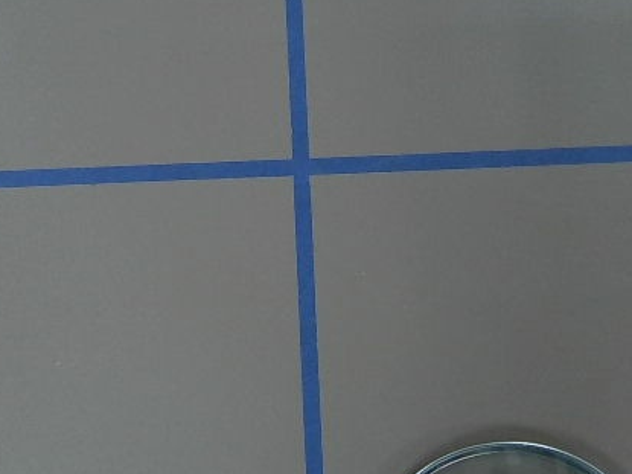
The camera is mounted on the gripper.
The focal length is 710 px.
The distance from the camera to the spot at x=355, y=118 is 16.8 in.
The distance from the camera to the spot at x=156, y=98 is 16.5 in.
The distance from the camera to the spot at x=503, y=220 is 16.9 in.
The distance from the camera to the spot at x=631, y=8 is 17.3 in.
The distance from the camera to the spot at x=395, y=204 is 16.8 in.
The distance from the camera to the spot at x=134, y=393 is 16.2 in.
